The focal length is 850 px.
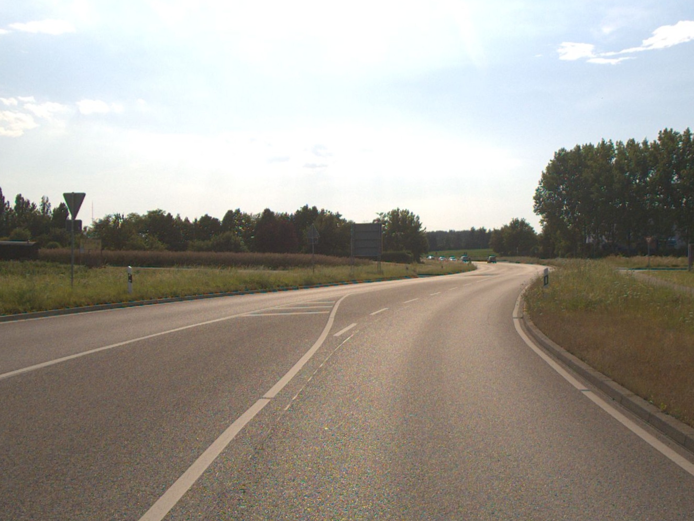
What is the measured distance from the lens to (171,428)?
7.43 m

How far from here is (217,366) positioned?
11612 mm

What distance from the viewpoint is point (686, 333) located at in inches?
571

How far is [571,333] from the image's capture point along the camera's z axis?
14178 mm

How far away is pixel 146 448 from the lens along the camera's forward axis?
6637 mm

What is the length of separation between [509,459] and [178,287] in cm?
2400

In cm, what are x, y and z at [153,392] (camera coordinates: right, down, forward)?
(-211, 137, 930)

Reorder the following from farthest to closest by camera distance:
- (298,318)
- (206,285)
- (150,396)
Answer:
(206,285)
(298,318)
(150,396)

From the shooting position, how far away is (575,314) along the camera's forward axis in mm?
18955

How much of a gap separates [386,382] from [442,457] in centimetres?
386

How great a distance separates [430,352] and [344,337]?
2.62 meters

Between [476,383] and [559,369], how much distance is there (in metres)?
1.92

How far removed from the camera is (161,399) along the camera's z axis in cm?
887

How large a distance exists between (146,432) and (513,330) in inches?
457

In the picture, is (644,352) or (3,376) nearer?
(3,376)

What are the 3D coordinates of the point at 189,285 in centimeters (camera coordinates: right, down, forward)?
(-583, 89, 3149)

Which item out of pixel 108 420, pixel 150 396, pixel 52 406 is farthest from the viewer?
pixel 150 396

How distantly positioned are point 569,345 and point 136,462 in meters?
8.68

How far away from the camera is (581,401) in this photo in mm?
9139

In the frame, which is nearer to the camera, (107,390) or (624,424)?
(624,424)

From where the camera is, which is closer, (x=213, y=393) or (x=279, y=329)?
(x=213, y=393)

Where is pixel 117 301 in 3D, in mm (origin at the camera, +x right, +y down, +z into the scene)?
(-6647, 1127, 24590)

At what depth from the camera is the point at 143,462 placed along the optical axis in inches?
246
